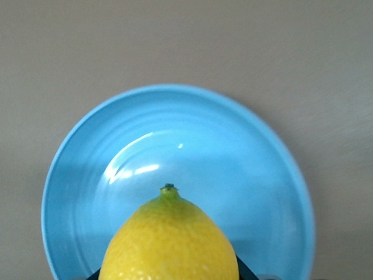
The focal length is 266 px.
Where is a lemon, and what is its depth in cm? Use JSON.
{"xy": [169, 263], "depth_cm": 9.3}
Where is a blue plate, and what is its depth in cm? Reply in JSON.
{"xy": [262, 171], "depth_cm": 18.0}
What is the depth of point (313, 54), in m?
0.181
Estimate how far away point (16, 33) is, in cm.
23.9
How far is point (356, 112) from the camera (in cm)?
17.6
